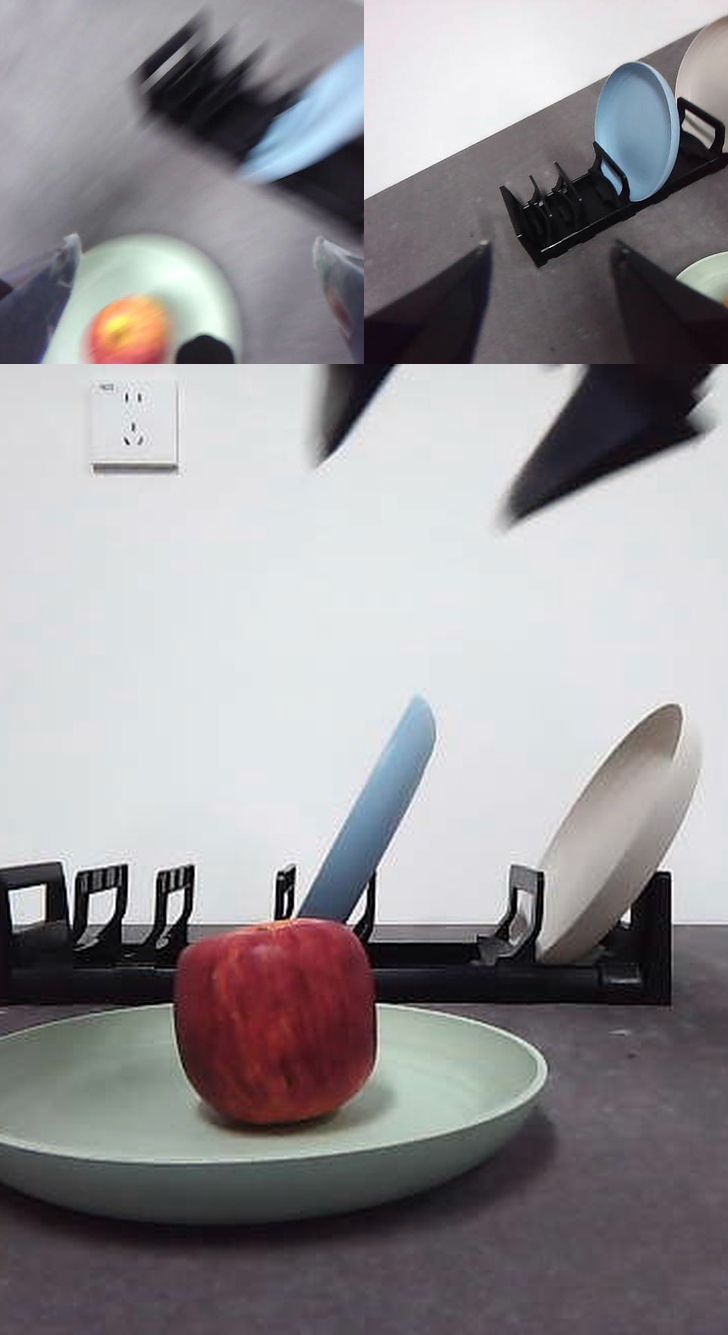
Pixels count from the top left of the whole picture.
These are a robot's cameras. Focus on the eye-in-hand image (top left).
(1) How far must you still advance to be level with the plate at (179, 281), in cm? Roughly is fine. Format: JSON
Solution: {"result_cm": 18}
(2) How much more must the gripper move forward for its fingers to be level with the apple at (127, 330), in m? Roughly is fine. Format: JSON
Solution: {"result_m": 0.09}
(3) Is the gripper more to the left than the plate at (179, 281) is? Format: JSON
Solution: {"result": false}
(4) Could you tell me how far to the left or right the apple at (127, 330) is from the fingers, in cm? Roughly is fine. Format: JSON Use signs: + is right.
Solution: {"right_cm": -6}
